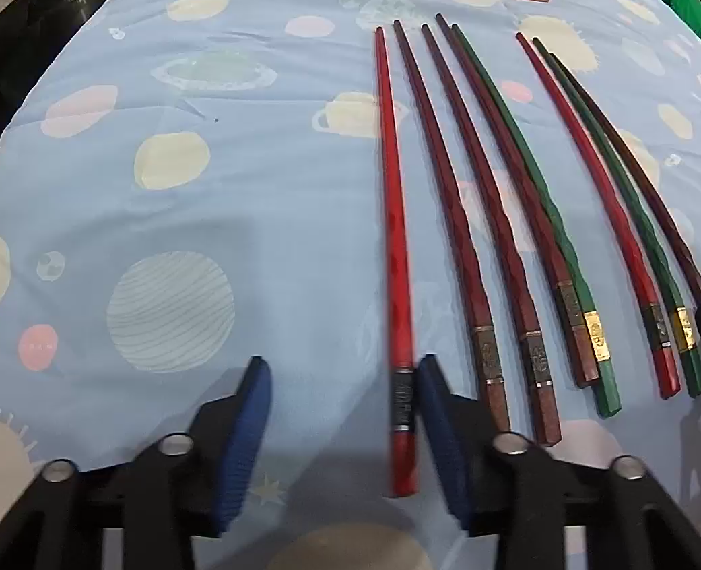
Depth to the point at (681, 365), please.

13.4 centimeters

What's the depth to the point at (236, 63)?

19.4 centimeters

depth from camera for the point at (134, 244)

14.3 centimeters

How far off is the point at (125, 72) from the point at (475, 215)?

20.5 centimeters

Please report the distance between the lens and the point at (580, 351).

13.1 centimeters

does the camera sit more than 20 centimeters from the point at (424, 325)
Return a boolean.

false

